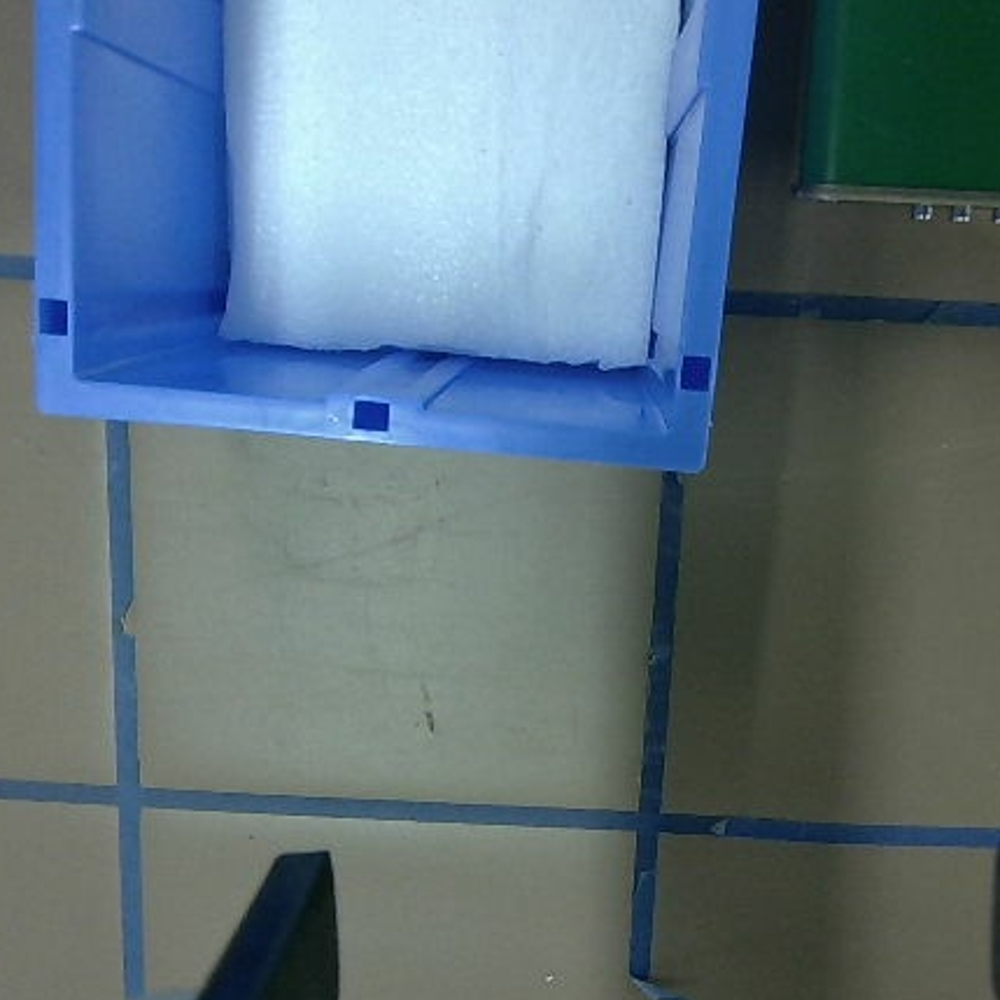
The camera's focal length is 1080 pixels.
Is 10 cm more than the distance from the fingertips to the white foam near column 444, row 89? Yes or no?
no
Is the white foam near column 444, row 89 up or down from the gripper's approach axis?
up
